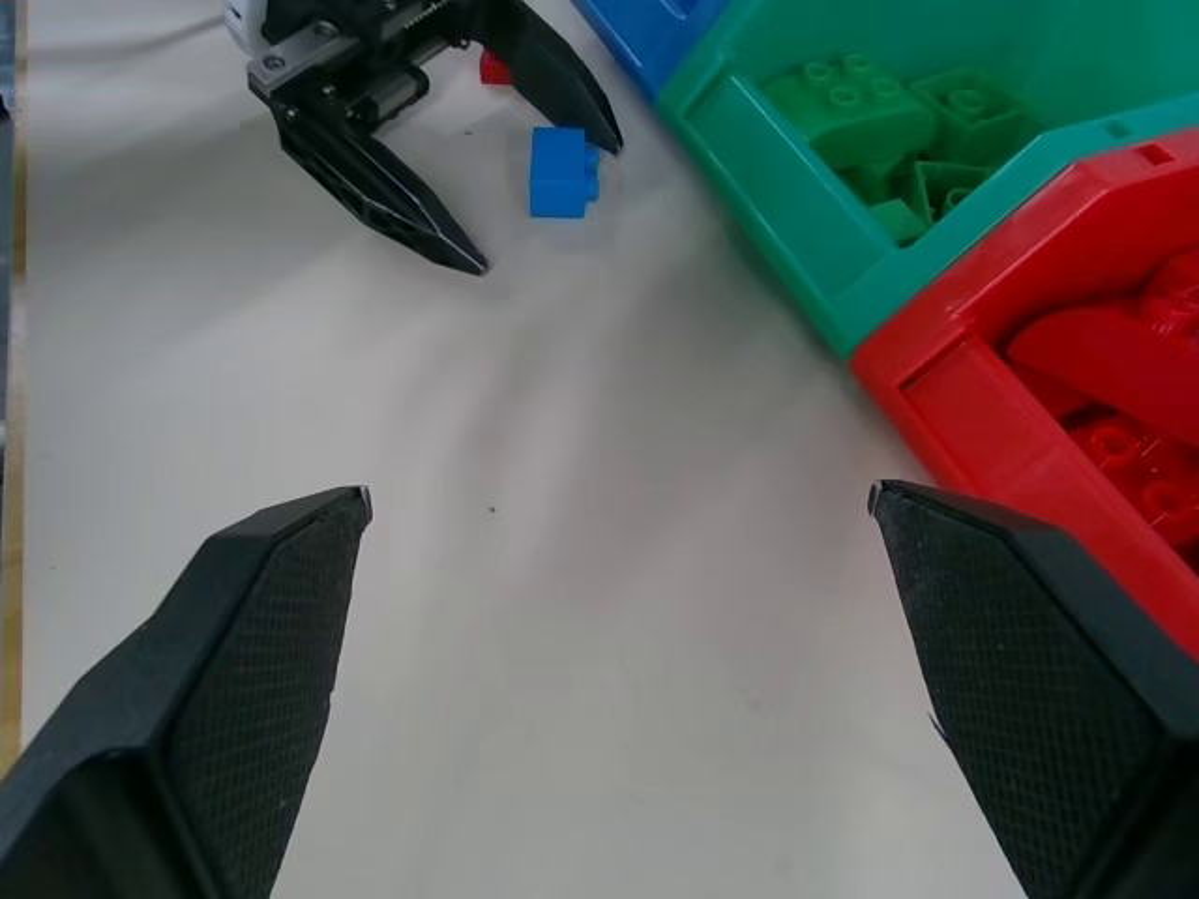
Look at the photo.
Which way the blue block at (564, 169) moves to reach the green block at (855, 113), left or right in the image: right.
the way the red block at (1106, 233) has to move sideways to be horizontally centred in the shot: left.
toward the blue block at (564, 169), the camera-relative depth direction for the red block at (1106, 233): farther
